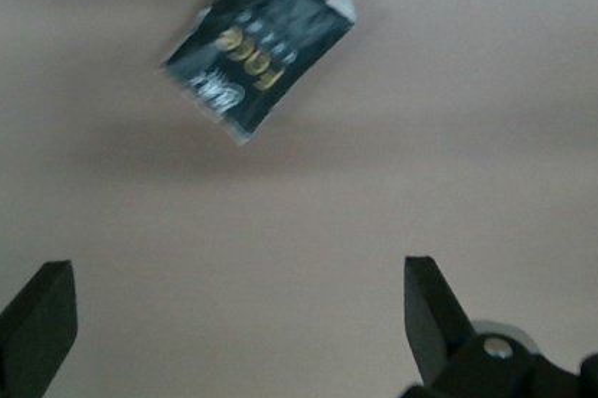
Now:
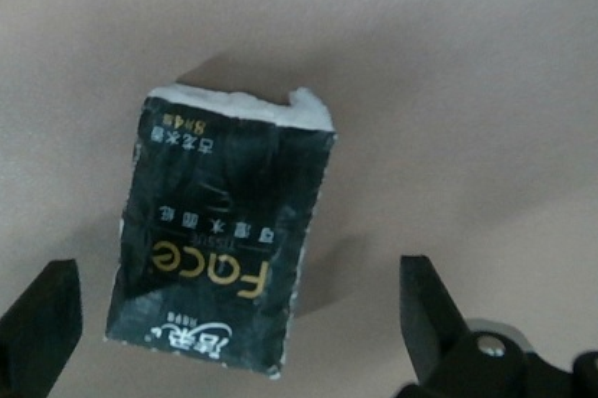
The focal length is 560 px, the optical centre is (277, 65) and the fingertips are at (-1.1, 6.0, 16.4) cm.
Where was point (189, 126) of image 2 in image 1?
out of view
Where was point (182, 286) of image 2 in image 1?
[228, 61]
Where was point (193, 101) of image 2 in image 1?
out of view
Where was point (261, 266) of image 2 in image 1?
[278, 73]
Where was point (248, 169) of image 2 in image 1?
[301, 17]
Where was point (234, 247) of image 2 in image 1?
[270, 54]
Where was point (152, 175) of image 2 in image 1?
out of view
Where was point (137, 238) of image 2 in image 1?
[215, 22]
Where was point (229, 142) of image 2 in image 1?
out of view
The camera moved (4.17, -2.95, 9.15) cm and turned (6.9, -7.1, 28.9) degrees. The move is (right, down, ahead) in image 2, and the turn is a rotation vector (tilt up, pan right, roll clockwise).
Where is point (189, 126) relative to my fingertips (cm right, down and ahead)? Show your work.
In image 1: out of view, so can't triangulate
Depth ≈ 15.5 cm
Right of the camera = (x - centre x) * depth / focal length = (189 - 277) * 15.5 / 560 = -2.4 cm
Down from the camera = (y - centre y) * depth / focal length = (126 - 65) * 15.5 / 560 = 1.7 cm
Offset = (right, down, depth) - fingertips = (-2.4, 1.7, 15.5) - (-1.1, 6.0, 16.4) = (-1.3, -4.3, -0.9) cm
Between the fingers? no
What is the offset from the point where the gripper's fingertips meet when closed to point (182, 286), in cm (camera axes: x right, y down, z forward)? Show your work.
In image 1: (228, 61)
Lens distortion: small
Without the rotation = (228, 61) rotated by (-6.9, 7.1, -28.9) degrees = (316, 133)
Parallax in y = 133 - 286 = -153 px
Pixels from centre = 133 - 65 = 68 px
Depth = (focal length * move down - pixels from centre * move ahead) / parallax = (560 * (-2.95) - 68 * 9.15) / (-153) = (-1652 - 622.2) / (-153) = -2274.2 / (-153) = 14.9 cm
Right of the camera = (x - centre x) * depth / focal length = (182 - 277) * 14.9 / 560 = -2.5 cm
Down from the camera = (y - centre y) * depth / focal length = (286 - 65) * 14.9 / 560 = 5.9 cm
Offset = (right, down, depth) - fingertips = (-2.5, 5.9, 14.9) - (-1.1, 6.0, 16.4) = (-1.4, -0.1, -1.5) cm
Between the fingers? yes
